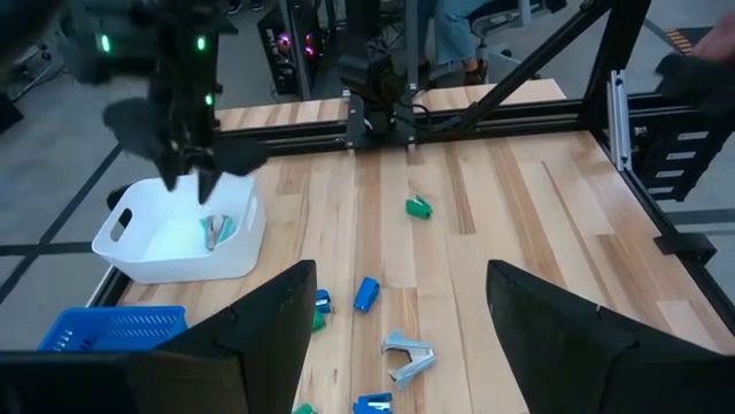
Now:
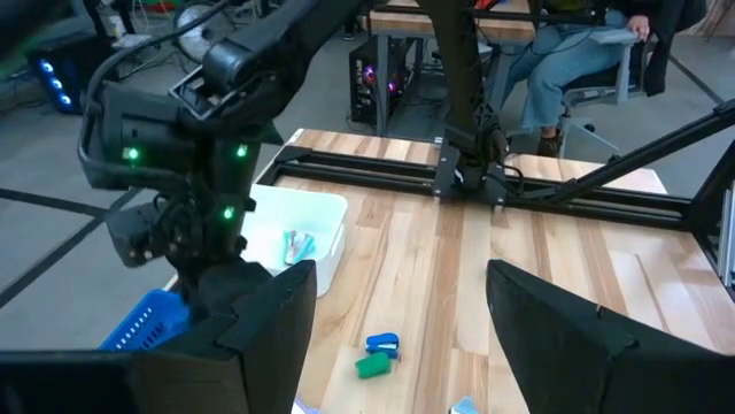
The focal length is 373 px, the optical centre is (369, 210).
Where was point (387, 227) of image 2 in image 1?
[307, 189]
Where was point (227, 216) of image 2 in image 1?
moved
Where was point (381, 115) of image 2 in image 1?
[303, 82]
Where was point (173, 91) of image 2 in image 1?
moved
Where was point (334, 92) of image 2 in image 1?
[254, 68]
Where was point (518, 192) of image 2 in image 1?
[427, 127]
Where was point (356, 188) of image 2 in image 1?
[273, 158]
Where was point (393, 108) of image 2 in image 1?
[315, 72]
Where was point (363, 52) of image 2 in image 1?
[273, 19]
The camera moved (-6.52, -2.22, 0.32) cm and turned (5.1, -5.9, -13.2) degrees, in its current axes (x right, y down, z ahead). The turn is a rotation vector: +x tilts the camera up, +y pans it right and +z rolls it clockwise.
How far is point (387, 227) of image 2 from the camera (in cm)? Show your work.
Match in image 1: (307, 189)
Lens distortion: small
With the camera's turn undone = (307, 189) rotated by (-5.1, 5.9, 13.2) degrees = (348, 213)
Disparity in x = 348 - 387 = -39 px
Pixels from centre = 348 - 369 = -21 px
Depth = (focal length × move right - pixels from centre × move ahead) / disparity = (373 × (-6.52) - (-21) × 0.32) / (-39) = (-2431.96 - (-6.72)) / (-39) = -2425.24 / (-39) = 62.2 cm
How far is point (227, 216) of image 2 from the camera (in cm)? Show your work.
Match in image 1: it moved, so can't triangulate
Depth ≈ 33.3 cm
